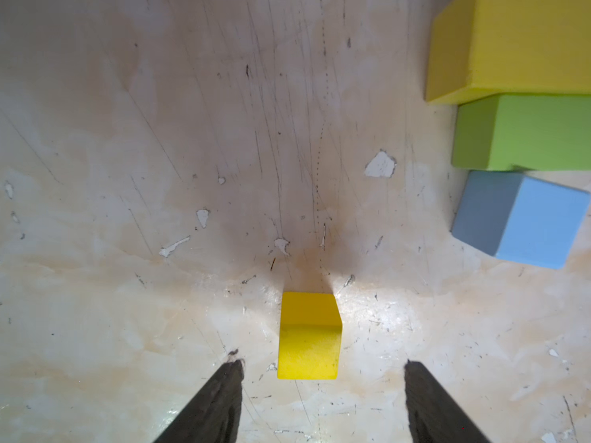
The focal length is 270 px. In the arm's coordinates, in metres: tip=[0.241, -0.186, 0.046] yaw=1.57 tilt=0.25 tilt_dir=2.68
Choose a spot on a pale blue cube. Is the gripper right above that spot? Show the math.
Pale blue cube: pixel (520, 215)
Spot straight below the gripper: (314, 351)
Offset right in the picture: about 0.078 m
Offset up in the picture: about 0.051 m
Picture right, in the arm's axes = (cos(yaw), sin(yaw)) = (cos(1.57), sin(1.57)) = (0.001, 1.000)
Picture up, in the arm's axes = (-sin(yaw), cos(yaw)) = (-1.000, 0.001)
Move = offset right * picture right + offset up * picture up = 0.078 * (0.001, 1.000) + 0.051 * (-1.000, 0.001) = (-0.051, 0.078) m
Target = tip + move = (0.241, -0.186) + (-0.051, 0.078) = (0.190, -0.108) m
Length of the move = sqrt((-0.051)^2 + 0.078^2) = 0.093 m
Lined up (within 0.02 m)? 0.093 >= 0.02, so no
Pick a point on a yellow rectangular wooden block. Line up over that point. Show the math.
Yellow rectangular wooden block: pixel (311, 321)
Spot straight below the gripper: (314, 351)
Offset right in the picture: about -0.001 m
Offset up in the picture: about 0.011 m
Picture right, in the arm's axes = (cos(yaw), sin(yaw)) = (cos(1.57), sin(1.57)) = (0.001, 1.000)
Picture up, in the arm's axes = (-sin(yaw), cos(yaw)) = (-1.000, 0.001)
Move = offset right * picture right + offset up * picture up = -0.001 * (0.001, 1.000) + 0.011 * (-1.000, 0.001) = (-0.011, -0.001) m
Target = tip + move = (0.241, -0.186) + (-0.011, -0.001) = (0.230, -0.187) m
Length of the move = sqrt((-0.011)^2 + (-0.001)^2) = 0.011 m
Lined up to begin with (within 0.02 m)? 0.011 < 0.02, so yes
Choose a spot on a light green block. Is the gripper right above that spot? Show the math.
Light green block: pixel (515, 131)
Spot straight below the gripper: (314, 351)
Offset right in the picture: about 0.074 m
Offset up in the picture: about 0.080 m
Picture right, in the arm's axes = (cos(yaw), sin(yaw)) = (cos(1.57), sin(1.57)) = (0.001, 1.000)
Picture up, in the arm's axes = (-sin(yaw), cos(yaw)) = (-1.000, 0.001)
Move = offset right * picture right + offset up * picture up = 0.074 * (0.001, 1.000) + 0.080 * (-1.000, 0.001) = (-0.080, 0.074) m
Target = tip + move = (0.241, -0.186) + (-0.080, 0.074) = (0.161, -0.112) m
Length of the move = sqrt((-0.080)^2 + 0.074^2) = 0.109 m
Lined up (within 0.02 m)? 0.109 >= 0.02, so no
